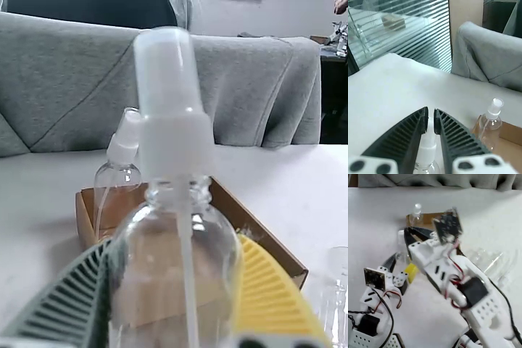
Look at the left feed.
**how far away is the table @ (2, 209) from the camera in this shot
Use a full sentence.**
The camera sees the table @ (2, 209) at a depth of 36.4 centimeters.

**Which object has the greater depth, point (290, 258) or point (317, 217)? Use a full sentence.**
In this photo, of point (290, 258) and point (317, 217), the more distant one is point (317, 217).

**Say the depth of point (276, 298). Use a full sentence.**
The distance from the camera to point (276, 298) is 9.2 centimeters.

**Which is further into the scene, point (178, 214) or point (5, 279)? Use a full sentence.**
Between point (5, 279) and point (178, 214), the one that lies farther from the camera is point (5, 279).

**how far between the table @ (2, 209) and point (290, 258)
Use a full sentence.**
The 3D distance between the table @ (2, 209) and point (290, 258) comes to 30.4 centimeters.

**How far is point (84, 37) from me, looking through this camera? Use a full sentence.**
Point (84, 37) appears at a camera distance of 35.5 centimeters.

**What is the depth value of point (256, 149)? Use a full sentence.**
From the lens, point (256, 149) is about 54.4 centimeters away.

